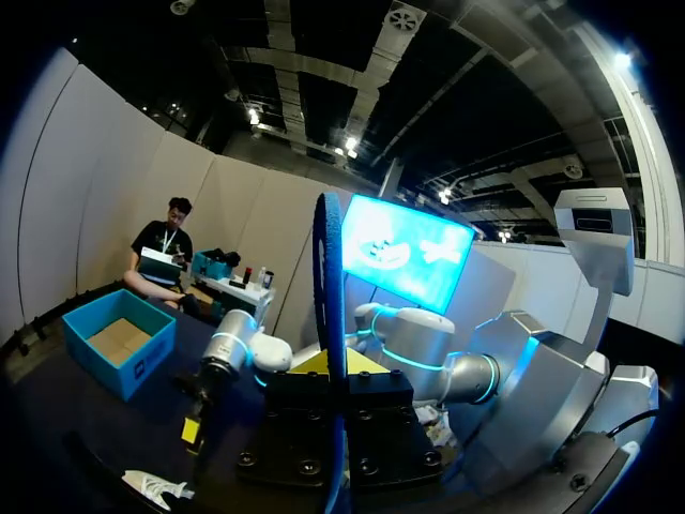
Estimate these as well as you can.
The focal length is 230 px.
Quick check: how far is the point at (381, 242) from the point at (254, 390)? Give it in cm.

137.2 cm.

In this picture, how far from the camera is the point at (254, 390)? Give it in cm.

70.5 cm.

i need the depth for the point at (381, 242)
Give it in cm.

174.0 cm.

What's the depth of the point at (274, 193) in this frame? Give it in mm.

2296 mm.

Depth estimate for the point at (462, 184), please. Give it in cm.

514.3 cm.

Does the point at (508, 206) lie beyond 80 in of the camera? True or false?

True.

